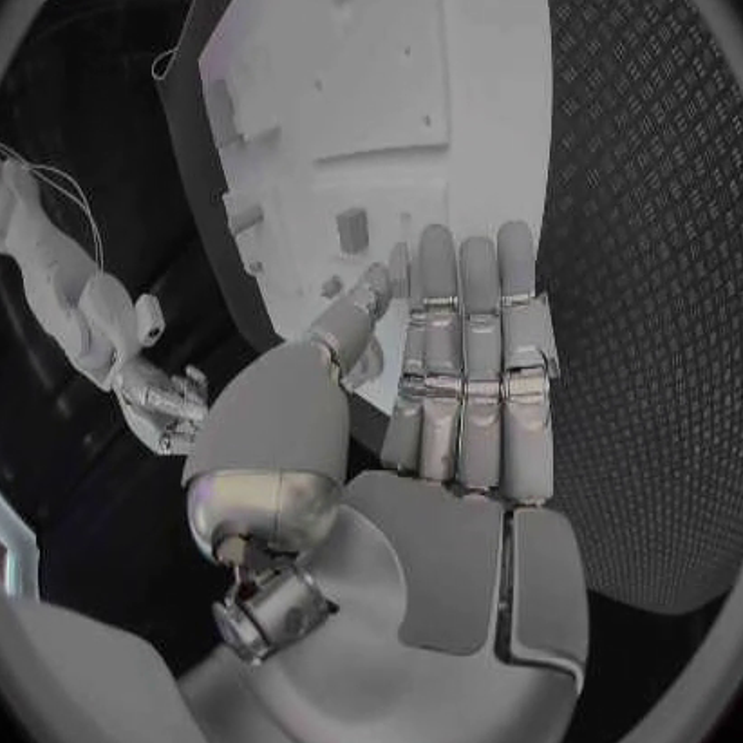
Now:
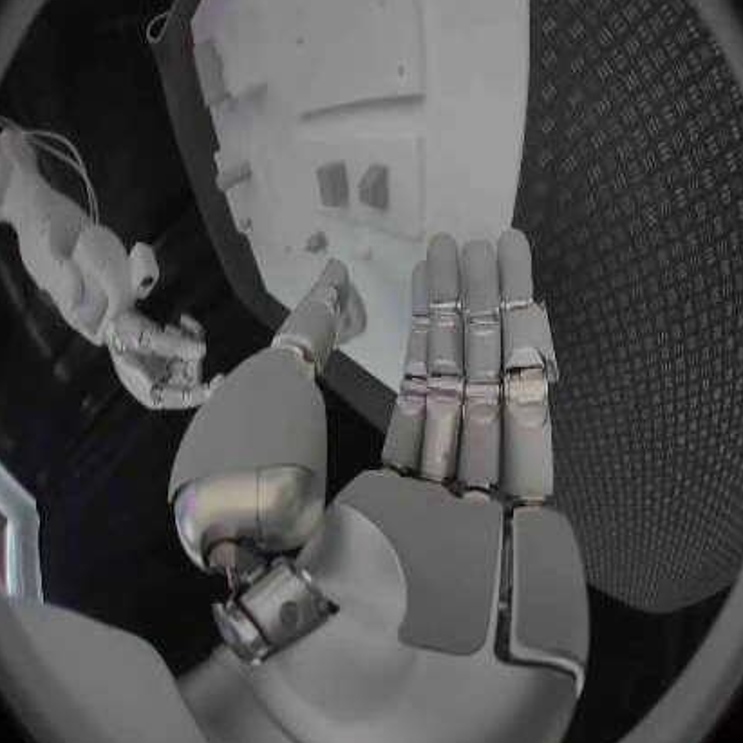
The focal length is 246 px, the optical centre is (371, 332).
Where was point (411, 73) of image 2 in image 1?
[436, 122]
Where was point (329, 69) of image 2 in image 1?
[349, 115]
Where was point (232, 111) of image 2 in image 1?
[242, 153]
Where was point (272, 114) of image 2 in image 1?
[285, 159]
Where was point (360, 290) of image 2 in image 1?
[378, 334]
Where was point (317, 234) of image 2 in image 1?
[333, 279]
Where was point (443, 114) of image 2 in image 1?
[466, 162]
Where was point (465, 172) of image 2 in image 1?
[488, 218]
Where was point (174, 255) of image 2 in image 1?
[175, 298]
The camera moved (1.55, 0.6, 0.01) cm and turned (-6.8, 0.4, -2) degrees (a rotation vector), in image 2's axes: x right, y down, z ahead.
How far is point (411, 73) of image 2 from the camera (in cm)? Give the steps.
Same point in image 1: (436, 122)
Lens distortion: too large to triangulate
Depth by eye ≈ 9.5 cm
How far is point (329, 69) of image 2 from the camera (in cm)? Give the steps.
Same point in image 1: (349, 115)
Lens distortion: too large to triangulate
Depth by eye ≈ 12.0 cm
